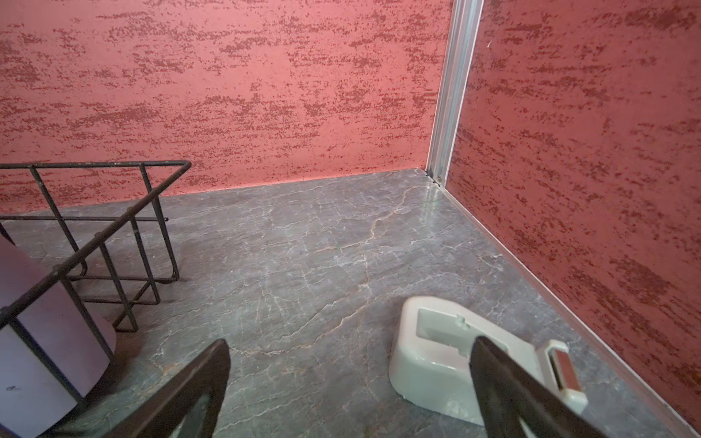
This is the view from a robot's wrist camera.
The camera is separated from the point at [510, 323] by 23 centimetres.
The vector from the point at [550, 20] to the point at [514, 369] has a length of 37 centimetres.
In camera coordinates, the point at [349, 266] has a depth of 29 centimetres.
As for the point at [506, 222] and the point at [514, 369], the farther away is the point at [506, 222].
